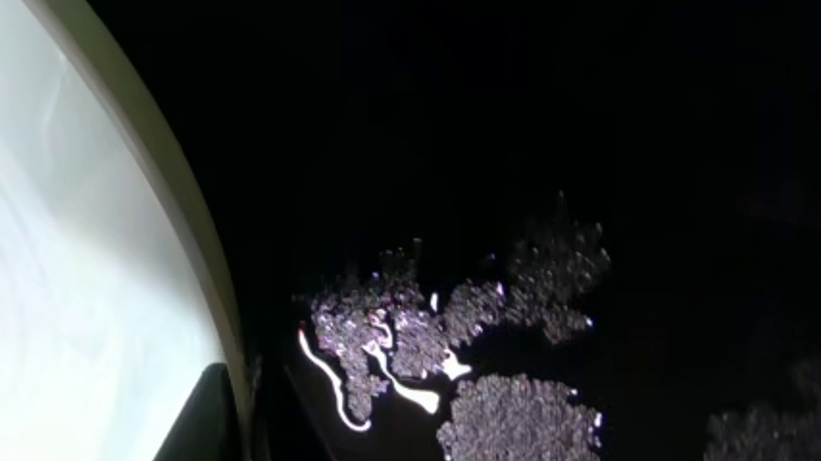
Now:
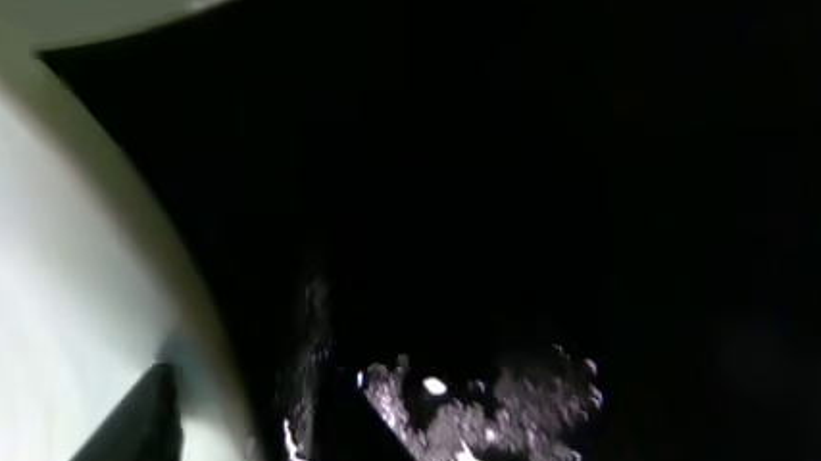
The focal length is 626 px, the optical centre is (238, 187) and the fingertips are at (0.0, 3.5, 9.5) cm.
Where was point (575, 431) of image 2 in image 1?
[585, 296]
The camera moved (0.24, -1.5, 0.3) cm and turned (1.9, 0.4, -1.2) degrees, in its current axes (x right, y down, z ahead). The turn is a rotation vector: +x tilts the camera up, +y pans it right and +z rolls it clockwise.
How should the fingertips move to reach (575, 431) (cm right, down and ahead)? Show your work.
Match in image 1: (585, 296)
Lens distortion: small
With the camera's turn undone = (585, 296) rotated by (-1.9, -0.4, 1.2) degrees = (579, 324)
Parallax in y = 324 - 431 = -107 px
Pixels from centre = 324 - 187 = 137 px
Depth = (focal length * move down - pixels from centre * move ahead) / parallax = (626 * (-1.5) - 137 * 0.3) / (-107) = (-939 - 41.1) / (-107) = -980.1 / (-107) = 9.2 cm
Right of the camera = (x - centre x) * depth / focal length = (575 - 238) * 9.2 / 626 = 5.0 cm
Down from the camera = (y - centre y) * depth / focal length = (431 - 187) * 9.2 / 626 = 3.6 cm
Offset = (right, down, depth) - fingertips = (5.0, 3.6, 9.2) - (0.0, 3.5, 9.5) = (5.0, 0.1, -0.3) cm
Between the fingers? no
